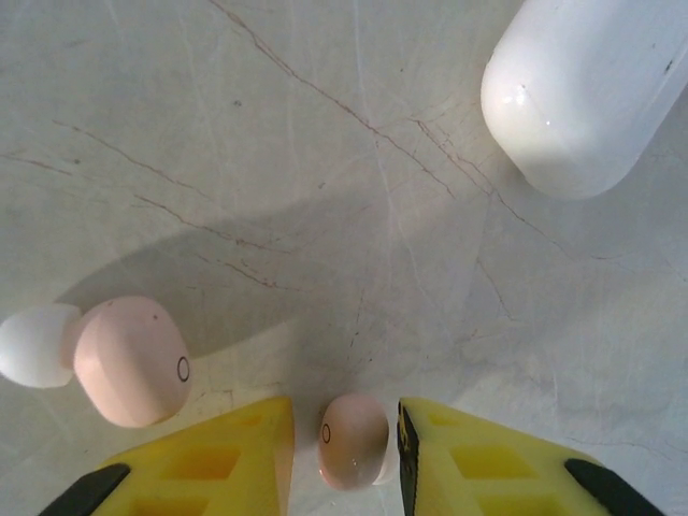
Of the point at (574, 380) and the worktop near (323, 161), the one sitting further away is the point at (574, 380).
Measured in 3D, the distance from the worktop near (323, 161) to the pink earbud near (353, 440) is 57 mm.
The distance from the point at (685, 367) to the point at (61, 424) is 243 mm.
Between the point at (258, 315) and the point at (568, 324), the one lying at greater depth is the point at (568, 324).
